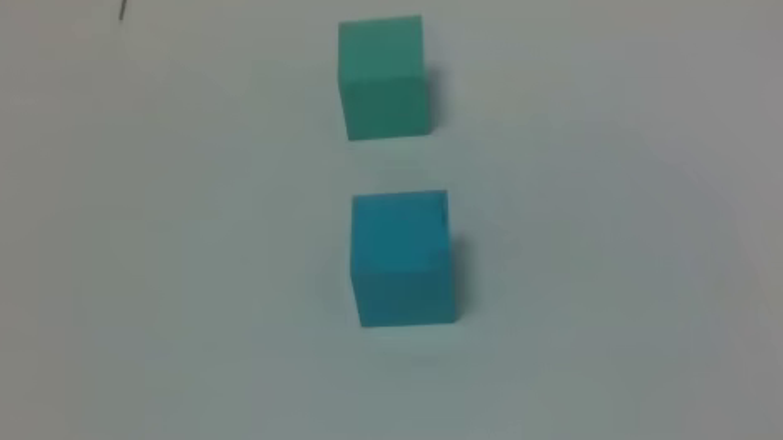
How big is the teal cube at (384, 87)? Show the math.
Real size ≈ 5.1 cm
Edge pixels: (379, 20), (388, 137)
Apparent size = √((388 − 379)² + (137 − 20)²) = 117 px
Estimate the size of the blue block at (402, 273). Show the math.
Real size ≈ 5.1 cm
Edge pixels: (396, 194), (406, 324)
Apparent size = √((406 − 396)² + (324 − 194)²) = 130 px
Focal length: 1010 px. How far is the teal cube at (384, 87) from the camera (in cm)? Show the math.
Distance from the camera = focal length × real size ÷ apparent size = 1010 × 5.1 ÷ 117 = 44.0 cm
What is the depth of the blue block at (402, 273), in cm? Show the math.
Distance from the camera = focal length × real size ÷ apparent size = 1010 × 5.1 ÷ 130 = 39.6 cm
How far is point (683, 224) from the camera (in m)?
0.426
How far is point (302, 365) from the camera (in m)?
0.396
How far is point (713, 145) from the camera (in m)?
0.451
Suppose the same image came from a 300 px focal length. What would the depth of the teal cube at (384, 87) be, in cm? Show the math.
Distance from the camera = focal length × real size ÷ apparent size = 300 × 5.1 ÷ 117 = 13.1 cm
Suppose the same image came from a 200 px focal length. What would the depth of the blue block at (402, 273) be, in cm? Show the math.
Distance from the camera = focal length × real size ÷ apparent size = 200 × 5.1 ÷ 130 = 7.8 cm
